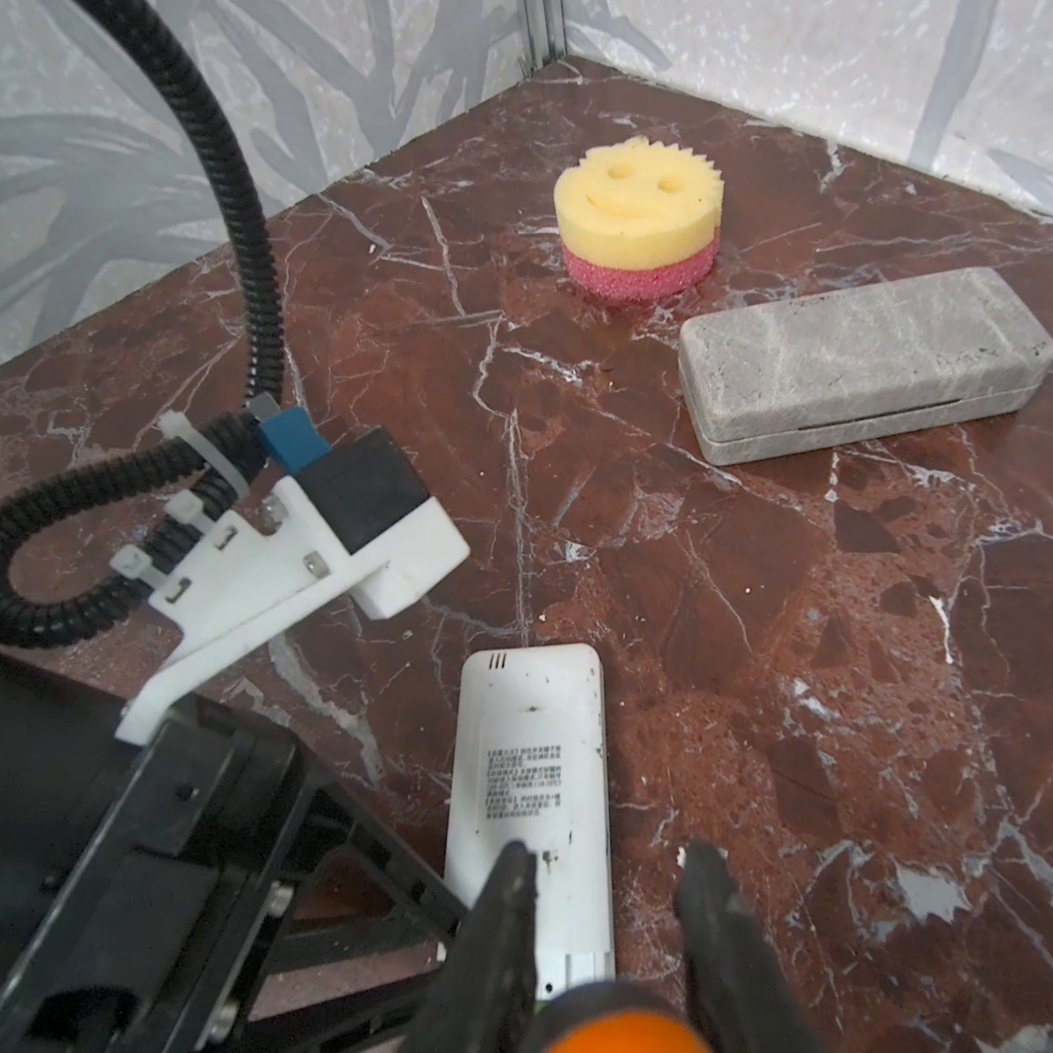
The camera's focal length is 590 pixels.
Query: Can the hand, opened 2 inches, get around the sponge? Return a boolean.
Result: False
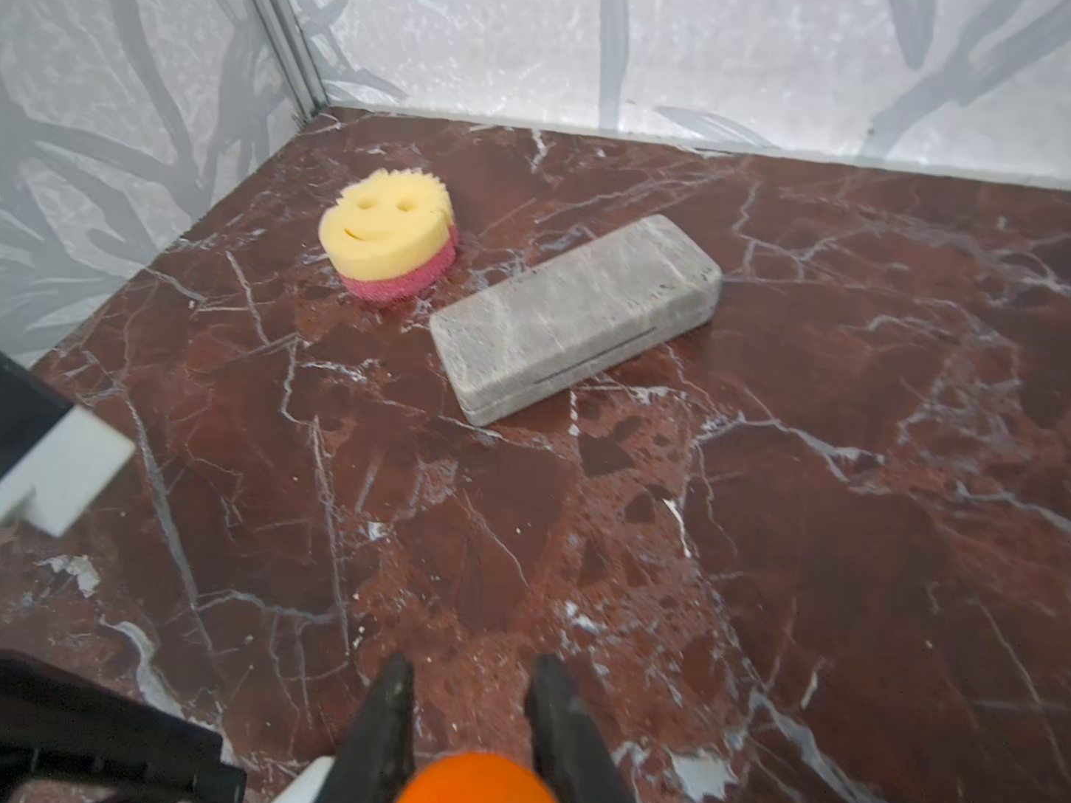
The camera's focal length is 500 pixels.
Query: Can the hand, opened 8 inches, get around the smiley sponge? Return a boolean.
Result: True
